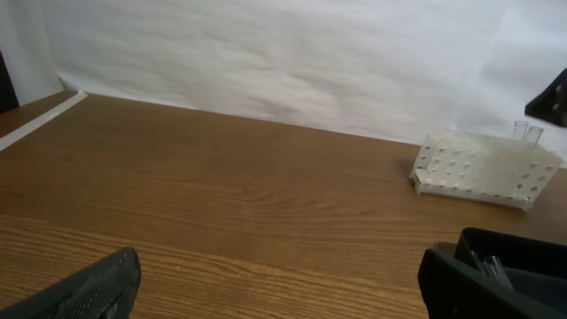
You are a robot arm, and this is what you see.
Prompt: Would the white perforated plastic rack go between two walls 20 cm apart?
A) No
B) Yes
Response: B

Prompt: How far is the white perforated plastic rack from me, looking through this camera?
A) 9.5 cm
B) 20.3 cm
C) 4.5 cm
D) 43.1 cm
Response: D

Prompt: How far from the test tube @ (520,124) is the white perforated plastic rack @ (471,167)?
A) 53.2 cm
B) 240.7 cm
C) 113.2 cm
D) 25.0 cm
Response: D

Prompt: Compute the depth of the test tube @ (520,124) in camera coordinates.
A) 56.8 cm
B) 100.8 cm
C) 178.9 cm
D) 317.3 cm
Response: A

